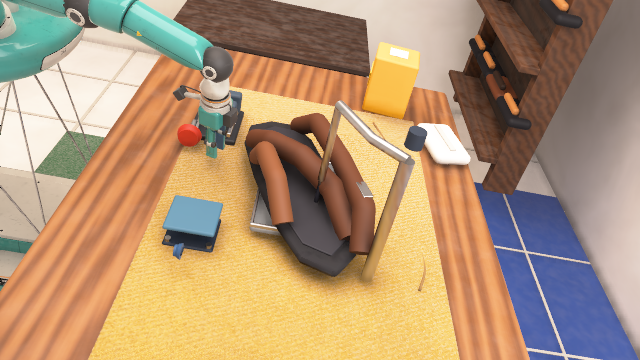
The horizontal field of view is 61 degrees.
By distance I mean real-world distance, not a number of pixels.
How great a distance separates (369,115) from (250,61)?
0.451 m

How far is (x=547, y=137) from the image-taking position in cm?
313.7

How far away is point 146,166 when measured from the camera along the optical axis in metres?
1.247

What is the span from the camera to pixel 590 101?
9.047 feet

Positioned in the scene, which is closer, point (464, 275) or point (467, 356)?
point (467, 356)

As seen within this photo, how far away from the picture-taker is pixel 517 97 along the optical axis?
96.62 inches

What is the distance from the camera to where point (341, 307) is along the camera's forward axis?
1018mm

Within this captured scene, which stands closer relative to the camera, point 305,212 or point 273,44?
point 305,212

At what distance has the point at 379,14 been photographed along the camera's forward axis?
3.124m

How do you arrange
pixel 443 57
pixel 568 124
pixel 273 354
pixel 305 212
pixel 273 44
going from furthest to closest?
pixel 443 57 > pixel 568 124 > pixel 273 44 > pixel 305 212 > pixel 273 354

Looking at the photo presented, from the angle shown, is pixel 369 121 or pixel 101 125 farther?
pixel 101 125

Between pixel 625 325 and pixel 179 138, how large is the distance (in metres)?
1.945

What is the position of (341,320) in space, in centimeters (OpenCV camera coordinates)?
(3.9, 25.8, 99.3)

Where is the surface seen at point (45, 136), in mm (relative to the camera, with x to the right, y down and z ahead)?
(-1259, -200, 2485)

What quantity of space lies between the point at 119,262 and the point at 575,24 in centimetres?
180.2

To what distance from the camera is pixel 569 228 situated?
268.0cm

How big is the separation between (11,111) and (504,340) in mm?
2476

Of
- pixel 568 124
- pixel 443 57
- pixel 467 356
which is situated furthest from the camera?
pixel 443 57

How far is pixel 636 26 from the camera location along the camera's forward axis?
2.490 m

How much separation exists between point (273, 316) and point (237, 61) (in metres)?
1.030

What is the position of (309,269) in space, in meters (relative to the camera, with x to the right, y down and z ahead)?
(-0.021, 0.178, 1.080)

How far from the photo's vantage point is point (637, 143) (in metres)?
2.335

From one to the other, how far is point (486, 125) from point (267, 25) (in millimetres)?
1172
